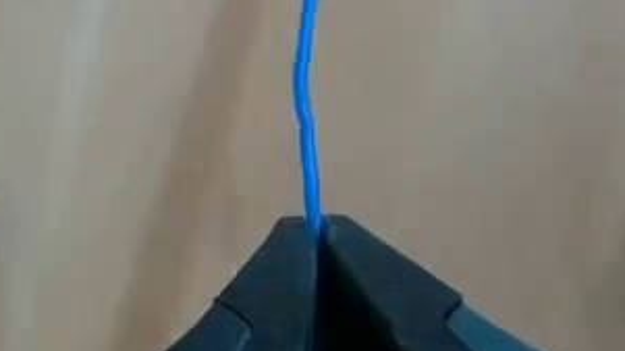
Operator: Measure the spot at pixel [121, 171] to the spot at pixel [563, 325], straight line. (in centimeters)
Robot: ~12.1 centimeters
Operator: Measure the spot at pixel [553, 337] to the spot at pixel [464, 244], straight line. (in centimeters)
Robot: ~2.9 centimeters
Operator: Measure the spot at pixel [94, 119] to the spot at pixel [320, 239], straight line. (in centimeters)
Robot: ~11.3 centimeters
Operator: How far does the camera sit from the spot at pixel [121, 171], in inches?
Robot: Approximately 7.4 inches.
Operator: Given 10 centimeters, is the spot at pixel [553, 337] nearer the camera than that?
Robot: no
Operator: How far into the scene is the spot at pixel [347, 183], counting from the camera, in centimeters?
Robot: The depth is 17.5 centimeters.
